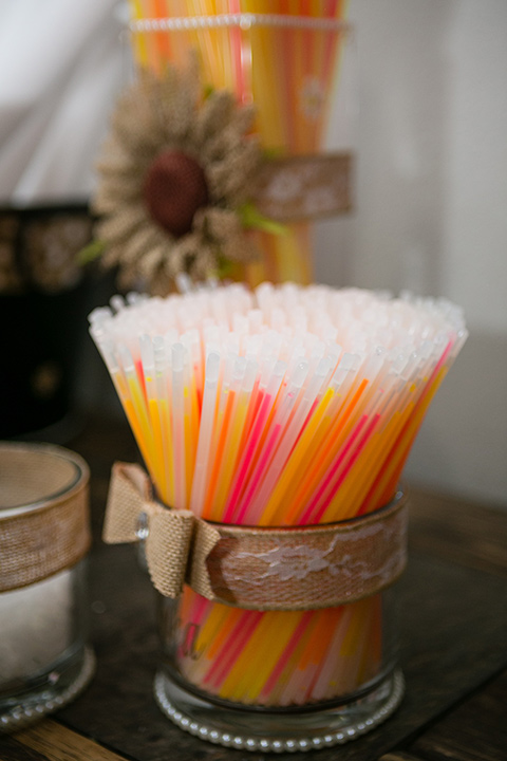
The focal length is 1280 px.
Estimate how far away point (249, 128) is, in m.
0.59
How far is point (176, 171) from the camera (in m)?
0.58
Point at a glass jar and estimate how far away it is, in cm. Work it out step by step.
Location: (280, 669)
Edge pixels: (155, 678), (396, 663)
Apparent size = √((396 − 155)² + (678 − 663)²) = 241 px
Real size ≈ 8.6 cm
Distance from the camera = focal length × real size ÷ apparent size = 1280 × 8.6 ÷ 241 = 45.7 cm
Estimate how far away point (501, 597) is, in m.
0.56
